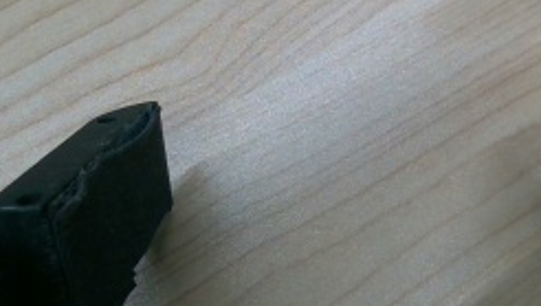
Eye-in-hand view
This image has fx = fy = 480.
the spot at pixel (223, 42) depth (from camera) ... 11.8 cm
the spot at pixel (5, 141) depth (from camera) ... 11.3 cm
the spot at pixel (212, 108) depth (from camera) ... 11.1 cm
the spot at pixel (238, 256) depth (from camera) ... 9.7 cm
the spot at pixel (47, 276) depth (from camera) ... 6.7 cm
the spot at pixel (396, 271) depth (from camera) ... 9.2 cm
